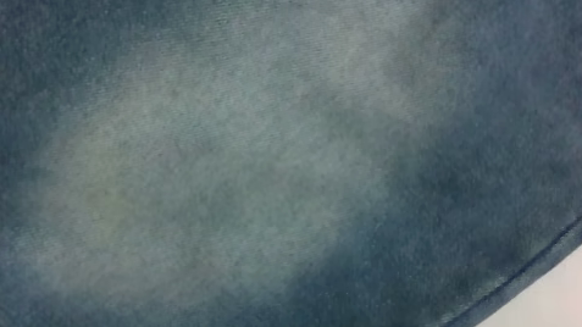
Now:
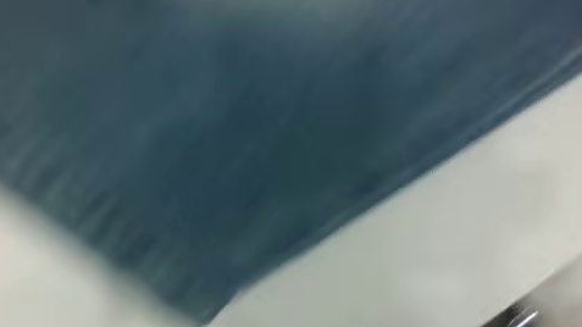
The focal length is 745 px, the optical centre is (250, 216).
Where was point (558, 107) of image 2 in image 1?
out of view
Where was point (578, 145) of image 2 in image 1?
out of view
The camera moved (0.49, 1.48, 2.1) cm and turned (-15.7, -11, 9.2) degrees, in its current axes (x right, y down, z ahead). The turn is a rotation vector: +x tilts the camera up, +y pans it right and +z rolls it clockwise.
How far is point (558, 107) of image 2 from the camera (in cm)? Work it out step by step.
Same point in image 1: out of view, so can't triangulate
Estimated depth ~ 23.3 cm
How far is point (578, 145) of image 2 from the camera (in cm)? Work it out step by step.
Same point in image 1: out of view, so can't triangulate
Estimated depth ~ 23.5 cm
